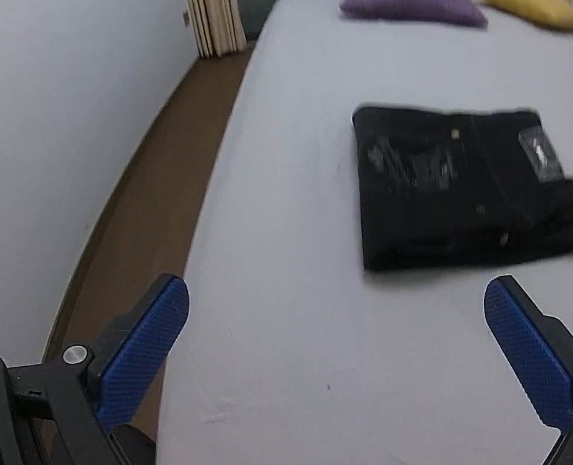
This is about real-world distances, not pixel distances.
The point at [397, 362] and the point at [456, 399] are 0.070 m apart.
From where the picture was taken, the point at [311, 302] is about 0.381 m away.
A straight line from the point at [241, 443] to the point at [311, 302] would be 0.168 m long.
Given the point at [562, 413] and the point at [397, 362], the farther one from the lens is the point at [397, 362].
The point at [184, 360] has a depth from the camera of 0.353 m.
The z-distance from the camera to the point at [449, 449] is 0.253 m.
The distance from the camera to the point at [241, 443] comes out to 0.290 m.
